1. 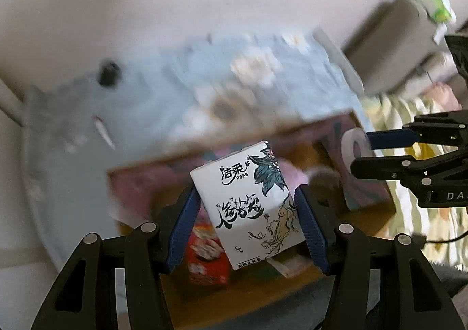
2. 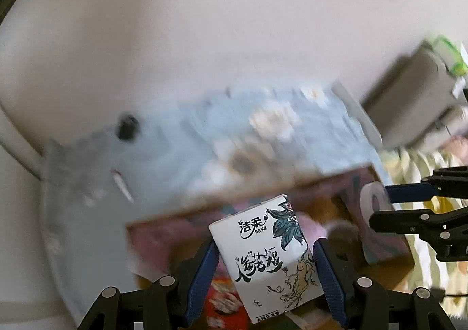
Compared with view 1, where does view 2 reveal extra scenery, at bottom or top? top
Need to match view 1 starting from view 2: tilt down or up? down
